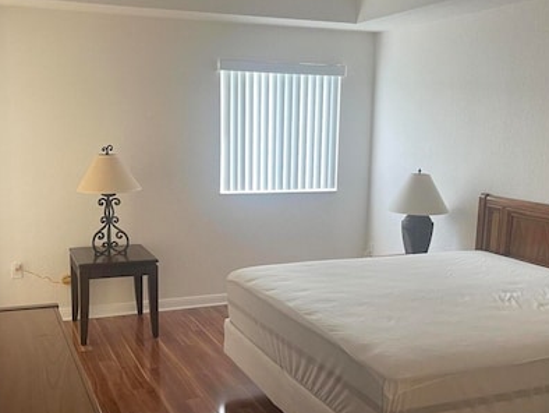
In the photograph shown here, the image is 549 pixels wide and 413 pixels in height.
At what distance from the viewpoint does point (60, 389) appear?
1994mm

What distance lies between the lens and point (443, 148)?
198 inches

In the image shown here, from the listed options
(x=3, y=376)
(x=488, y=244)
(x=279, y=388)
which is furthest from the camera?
(x=488, y=244)

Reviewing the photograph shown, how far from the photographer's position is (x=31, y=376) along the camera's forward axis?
209 cm

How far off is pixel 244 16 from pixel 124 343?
2.51 m

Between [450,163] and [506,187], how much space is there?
0.59 metres

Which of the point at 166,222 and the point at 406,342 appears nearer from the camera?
the point at 406,342

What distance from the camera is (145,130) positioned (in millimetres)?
5125

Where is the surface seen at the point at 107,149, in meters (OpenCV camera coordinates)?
(-1.22, -0.41, 4.89)

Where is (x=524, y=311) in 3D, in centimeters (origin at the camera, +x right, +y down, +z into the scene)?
(115, 48, 302)

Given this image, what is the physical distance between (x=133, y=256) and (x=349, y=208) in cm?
214

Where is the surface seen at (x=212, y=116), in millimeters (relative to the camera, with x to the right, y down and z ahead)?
(-495, -715, 5332)

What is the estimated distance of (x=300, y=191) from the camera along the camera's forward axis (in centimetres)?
577

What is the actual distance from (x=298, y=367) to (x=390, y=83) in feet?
11.0

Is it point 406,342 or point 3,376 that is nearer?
point 3,376

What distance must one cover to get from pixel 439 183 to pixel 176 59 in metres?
2.23

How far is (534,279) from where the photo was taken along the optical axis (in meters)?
3.68

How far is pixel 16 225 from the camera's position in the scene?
15.9 feet

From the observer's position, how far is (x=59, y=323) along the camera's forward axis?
2.61 meters

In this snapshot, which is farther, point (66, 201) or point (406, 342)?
point (66, 201)

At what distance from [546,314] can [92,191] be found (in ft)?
9.58

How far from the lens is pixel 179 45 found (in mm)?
5155

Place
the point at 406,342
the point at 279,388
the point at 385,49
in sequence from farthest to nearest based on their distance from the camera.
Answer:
the point at 385,49
the point at 279,388
the point at 406,342
